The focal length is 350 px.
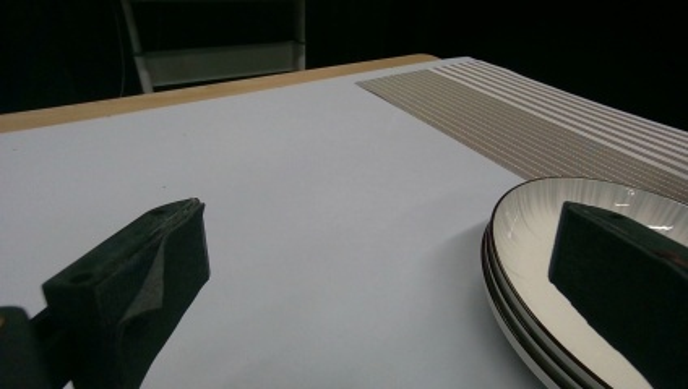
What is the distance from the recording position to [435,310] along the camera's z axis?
211 millimetres

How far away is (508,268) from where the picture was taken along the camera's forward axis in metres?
0.216

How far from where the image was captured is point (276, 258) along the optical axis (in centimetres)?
23.3

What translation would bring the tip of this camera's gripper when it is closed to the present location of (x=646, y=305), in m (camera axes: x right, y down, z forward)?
(0.048, 0.014, -0.047)

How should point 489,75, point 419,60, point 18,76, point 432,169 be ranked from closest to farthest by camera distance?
point 432,169 < point 489,75 < point 419,60 < point 18,76

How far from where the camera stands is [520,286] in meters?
0.214

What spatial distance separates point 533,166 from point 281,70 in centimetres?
165.8

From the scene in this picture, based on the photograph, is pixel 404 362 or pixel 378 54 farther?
pixel 378 54

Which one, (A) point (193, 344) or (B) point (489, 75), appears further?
(B) point (489, 75)

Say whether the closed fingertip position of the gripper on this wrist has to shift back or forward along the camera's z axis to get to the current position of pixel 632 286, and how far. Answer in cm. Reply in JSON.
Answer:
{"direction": "back", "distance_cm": 4.4}

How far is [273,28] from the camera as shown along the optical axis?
1.677 metres

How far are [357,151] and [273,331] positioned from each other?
0.208m

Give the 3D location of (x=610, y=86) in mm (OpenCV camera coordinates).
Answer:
(551, -224, 722)

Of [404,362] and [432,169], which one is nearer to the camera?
[404,362]

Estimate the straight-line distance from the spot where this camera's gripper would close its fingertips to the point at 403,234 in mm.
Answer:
154

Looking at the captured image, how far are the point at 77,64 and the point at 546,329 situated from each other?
5.699 feet

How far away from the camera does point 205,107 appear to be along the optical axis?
0.407m

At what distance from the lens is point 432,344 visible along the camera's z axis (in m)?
0.192

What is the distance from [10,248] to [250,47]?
1.638 metres

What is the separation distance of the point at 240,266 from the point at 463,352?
0.141 m

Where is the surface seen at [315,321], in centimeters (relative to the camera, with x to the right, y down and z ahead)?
(-1.6, 7.1, 19.7)

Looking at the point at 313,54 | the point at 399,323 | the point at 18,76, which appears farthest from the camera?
the point at 313,54

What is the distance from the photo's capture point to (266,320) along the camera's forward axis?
7.72 inches

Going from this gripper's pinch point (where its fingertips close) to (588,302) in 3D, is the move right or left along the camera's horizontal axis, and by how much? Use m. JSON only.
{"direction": "right", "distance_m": 0.047}

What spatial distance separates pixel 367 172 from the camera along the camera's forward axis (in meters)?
0.325

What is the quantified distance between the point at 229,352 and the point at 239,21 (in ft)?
5.569

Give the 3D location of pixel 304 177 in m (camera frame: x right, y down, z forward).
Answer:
(-0.035, -0.015, 0.312)
